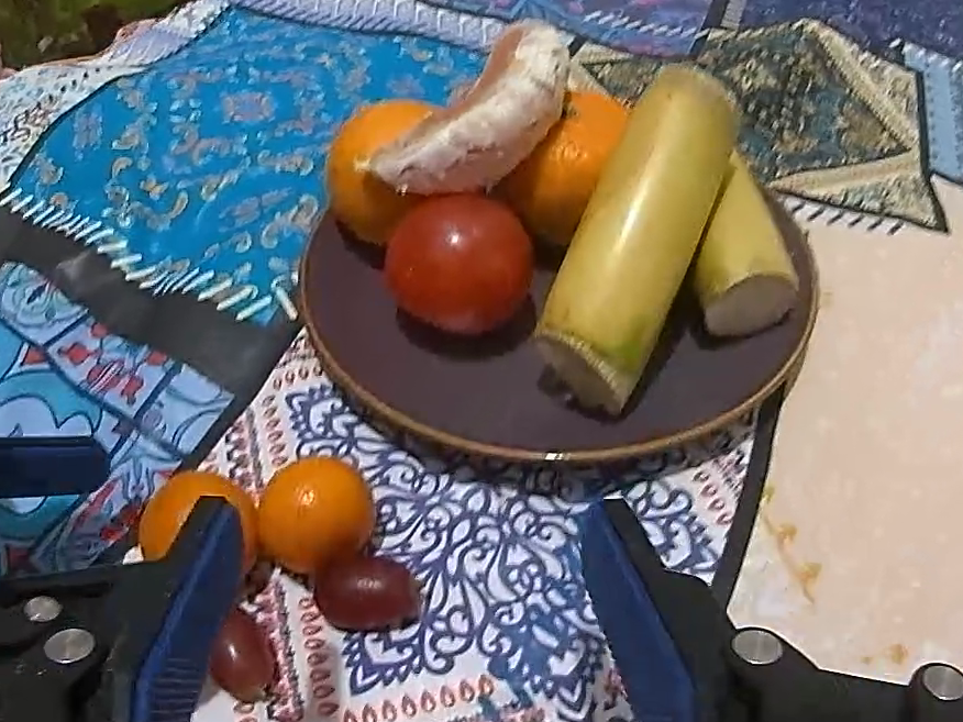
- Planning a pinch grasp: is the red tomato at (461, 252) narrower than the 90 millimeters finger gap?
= Yep
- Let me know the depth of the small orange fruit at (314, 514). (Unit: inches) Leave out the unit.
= 6.8
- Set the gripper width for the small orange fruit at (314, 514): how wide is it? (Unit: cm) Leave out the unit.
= 3.3
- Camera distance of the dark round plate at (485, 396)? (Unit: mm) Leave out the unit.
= 216
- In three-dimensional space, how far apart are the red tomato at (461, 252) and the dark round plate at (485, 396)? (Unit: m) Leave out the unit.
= 0.046
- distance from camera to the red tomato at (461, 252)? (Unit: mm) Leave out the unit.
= 211
